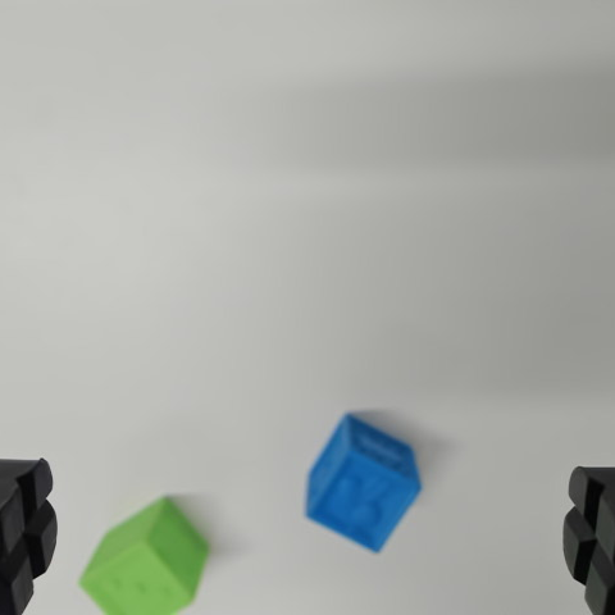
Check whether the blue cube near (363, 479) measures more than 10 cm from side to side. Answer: No.
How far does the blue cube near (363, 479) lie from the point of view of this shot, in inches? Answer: 15.8 in.
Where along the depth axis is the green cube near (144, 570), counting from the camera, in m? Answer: 0.411 m.
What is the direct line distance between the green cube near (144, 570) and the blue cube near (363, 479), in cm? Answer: 15.0 cm.
